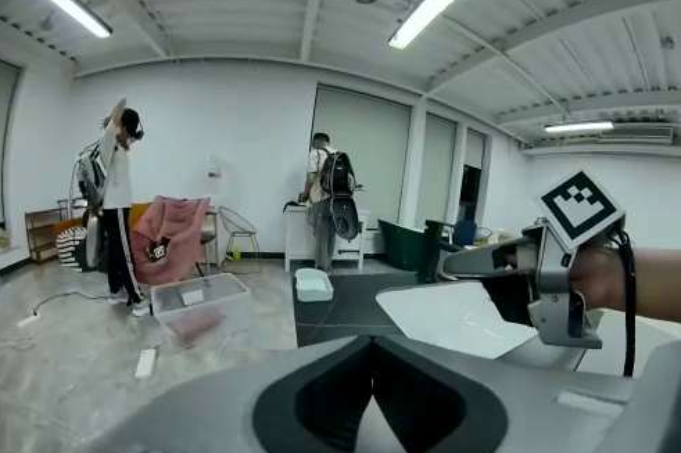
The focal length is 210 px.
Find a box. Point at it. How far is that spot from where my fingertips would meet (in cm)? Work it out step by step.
Where the fingertips would meet: pixel (384, 333), depth: about 11.0 cm
Box: pixel (315, 284), depth: about 44.9 cm
Forward = object depth - fingertip depth = 44.9 - 11.0 = 33.9 cm
Right of the fingertips: about -12.8 cm
Down from the fingertips: about 5.2 cm
Distance = sqrt(forward^2 + right^2 + down^2) = sqrt(33.9^2 + (-12.8)^2 + 5.2^2) = 36.6 cm
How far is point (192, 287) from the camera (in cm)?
126.1
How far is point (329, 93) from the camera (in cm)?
271.5
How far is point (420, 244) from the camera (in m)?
2.646
